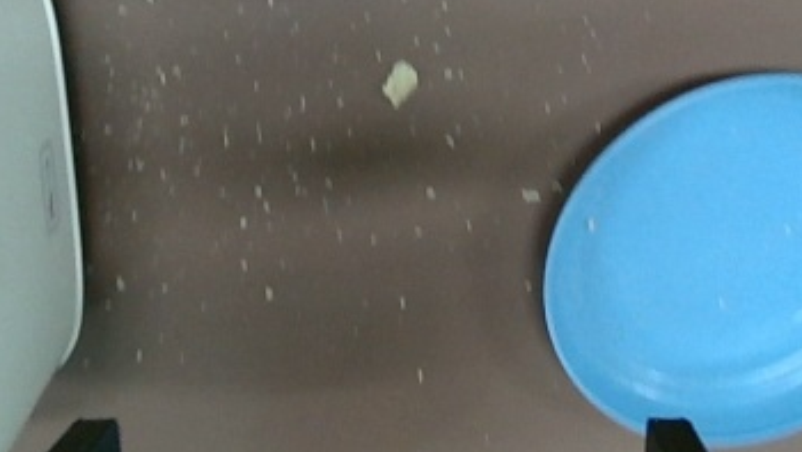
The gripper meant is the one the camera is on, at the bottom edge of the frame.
Forward distance along the gripper's axis, fingertips to the blue plate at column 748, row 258? Measure in metres.
0.273 metres
The gripper must shift which way to line up with the blue plate, left or right?
Right
